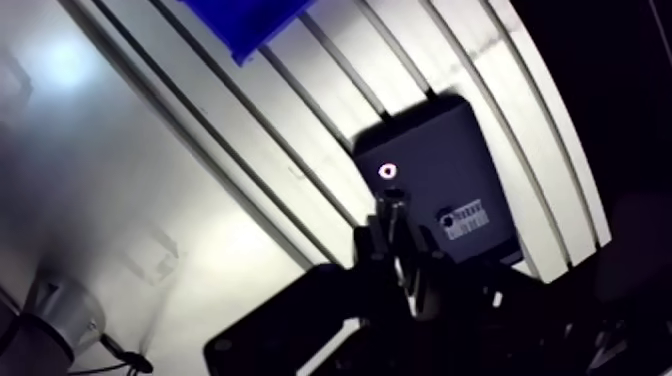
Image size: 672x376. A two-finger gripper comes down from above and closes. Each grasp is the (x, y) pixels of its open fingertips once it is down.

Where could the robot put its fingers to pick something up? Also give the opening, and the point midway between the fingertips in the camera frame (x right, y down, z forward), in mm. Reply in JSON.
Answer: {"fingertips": [[439, 128], [448, 83]], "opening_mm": 46, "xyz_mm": [119, -83, 352]}

